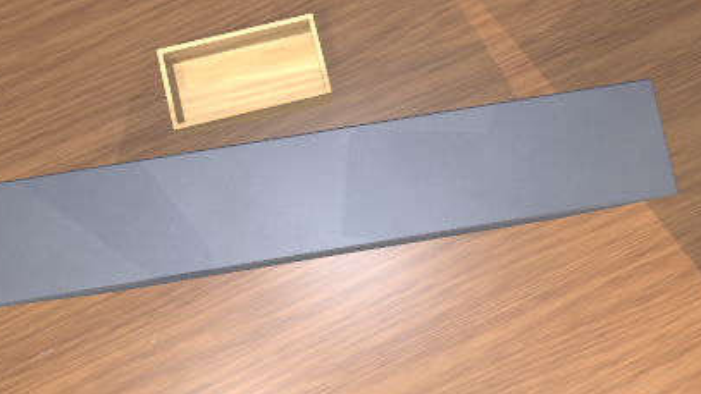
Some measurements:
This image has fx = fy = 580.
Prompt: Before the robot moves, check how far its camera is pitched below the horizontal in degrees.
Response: 84°

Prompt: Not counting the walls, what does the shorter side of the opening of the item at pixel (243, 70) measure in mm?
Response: 39 millimetres

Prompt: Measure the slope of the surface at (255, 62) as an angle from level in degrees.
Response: 0°

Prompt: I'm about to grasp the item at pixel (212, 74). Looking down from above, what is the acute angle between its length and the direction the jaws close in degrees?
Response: 15°

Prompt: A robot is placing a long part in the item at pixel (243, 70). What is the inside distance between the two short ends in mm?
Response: 78 millimetres

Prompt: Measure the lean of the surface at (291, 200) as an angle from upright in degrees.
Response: 90°

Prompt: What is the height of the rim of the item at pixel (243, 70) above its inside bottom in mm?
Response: 17 millimetres

